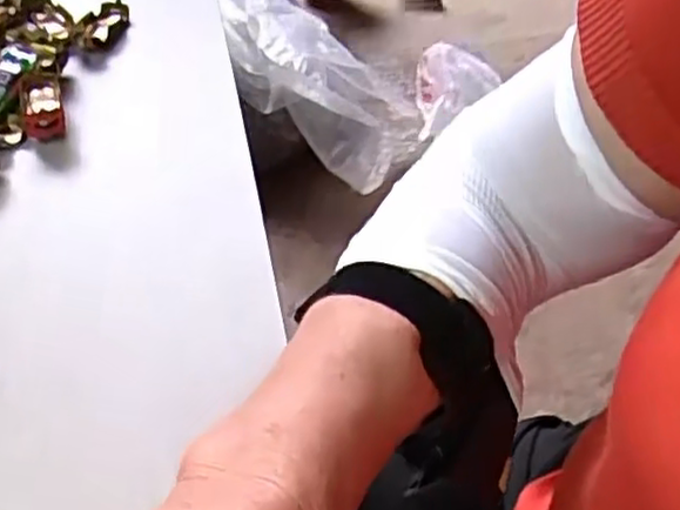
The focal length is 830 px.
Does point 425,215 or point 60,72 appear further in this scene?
point 60,72

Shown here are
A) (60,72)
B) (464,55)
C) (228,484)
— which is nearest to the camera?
(228,484)

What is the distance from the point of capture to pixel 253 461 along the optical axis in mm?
260

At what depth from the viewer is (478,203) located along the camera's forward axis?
35.0 cm

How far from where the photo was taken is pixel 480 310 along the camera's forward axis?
33.0 centimetres

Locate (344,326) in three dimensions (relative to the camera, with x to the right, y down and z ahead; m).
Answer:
(0.001, 0.026, 0.303)

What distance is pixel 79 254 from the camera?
0.509 metres

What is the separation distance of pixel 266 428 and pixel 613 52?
0.172m

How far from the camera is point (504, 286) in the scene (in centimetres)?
34.3

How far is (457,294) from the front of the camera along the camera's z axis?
32.6 cm

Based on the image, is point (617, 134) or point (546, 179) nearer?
point (617, 134)

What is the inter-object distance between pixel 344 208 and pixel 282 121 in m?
0.272

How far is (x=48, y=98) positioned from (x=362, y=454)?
0.425 metres

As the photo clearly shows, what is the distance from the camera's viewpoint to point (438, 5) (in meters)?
2.111

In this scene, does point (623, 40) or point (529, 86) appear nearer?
point (623, 40)

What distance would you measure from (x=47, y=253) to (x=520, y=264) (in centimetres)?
30.3

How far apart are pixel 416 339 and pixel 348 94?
120.8cm

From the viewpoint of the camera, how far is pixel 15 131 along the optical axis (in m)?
0.584

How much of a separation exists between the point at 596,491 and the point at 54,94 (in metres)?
0.470

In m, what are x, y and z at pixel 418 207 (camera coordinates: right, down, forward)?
(0.032, -0.020, 0.348)

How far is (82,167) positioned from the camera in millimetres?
574

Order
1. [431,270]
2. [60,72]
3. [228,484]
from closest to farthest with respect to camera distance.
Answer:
1. [228,484]
2. [431,270]
3. [60,72]

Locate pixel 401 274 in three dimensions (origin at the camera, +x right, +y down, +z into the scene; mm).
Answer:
(23, 7, 325)
